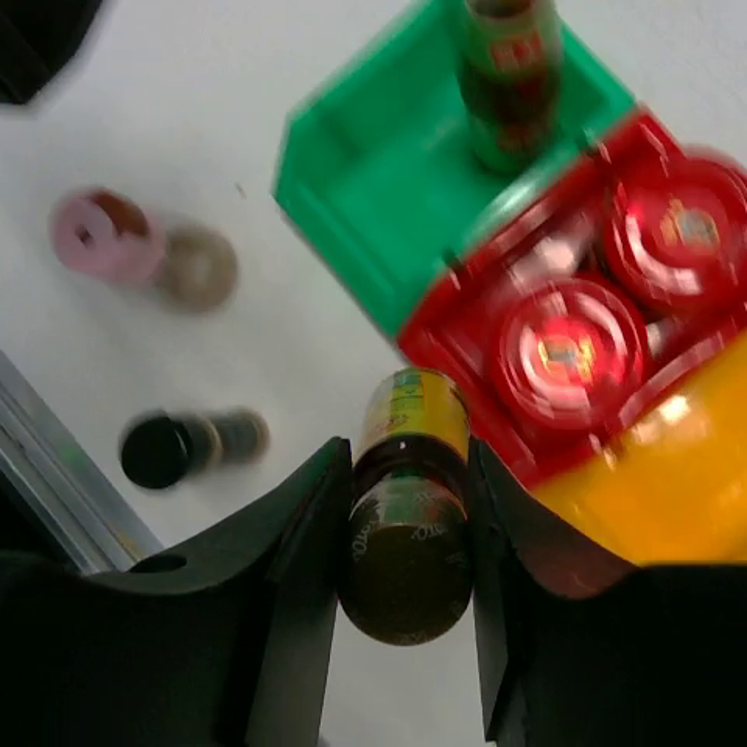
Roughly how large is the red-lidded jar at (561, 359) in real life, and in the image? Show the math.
True size ≈ 6.5 cm
Edges: (514, 407), (625, 296)
Size in the image = √((625 - 514)² + (407 - 296)²) = 157 px
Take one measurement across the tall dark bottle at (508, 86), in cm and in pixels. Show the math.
True size ≈ 4.6 cm
Edges: (461, 86), (559, 86)
Size in the image = 559 - 461 = 98 px
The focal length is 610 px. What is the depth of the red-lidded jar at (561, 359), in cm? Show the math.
Depth = focal length × true size / size in the image = 610 × 6.5 / 157 = 25.3 cm
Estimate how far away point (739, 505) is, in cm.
36.7
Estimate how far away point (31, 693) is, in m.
0.031
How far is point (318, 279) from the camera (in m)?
0.408
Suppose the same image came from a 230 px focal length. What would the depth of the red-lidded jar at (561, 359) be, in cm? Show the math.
Depth = focal length × true size / size in the image = 230 × 6.5 / 157 = 9.5 cm
